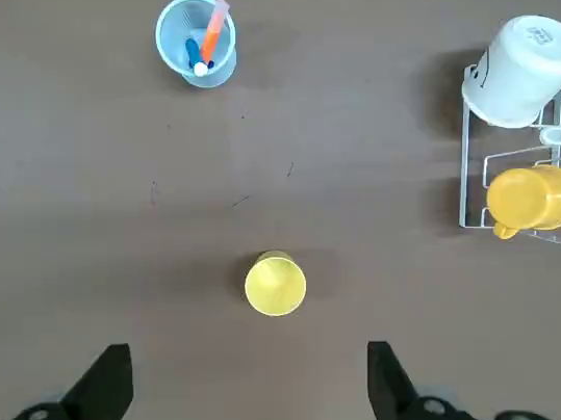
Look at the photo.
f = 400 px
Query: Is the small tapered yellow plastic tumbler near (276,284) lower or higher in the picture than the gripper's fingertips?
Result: higher
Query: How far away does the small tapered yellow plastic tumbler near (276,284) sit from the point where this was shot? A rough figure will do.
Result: 0.53 metres
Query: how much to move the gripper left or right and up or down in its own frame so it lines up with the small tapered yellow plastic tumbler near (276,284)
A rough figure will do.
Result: right by 0.01 metres, down by 0.09 metres
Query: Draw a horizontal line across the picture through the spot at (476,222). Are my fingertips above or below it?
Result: below
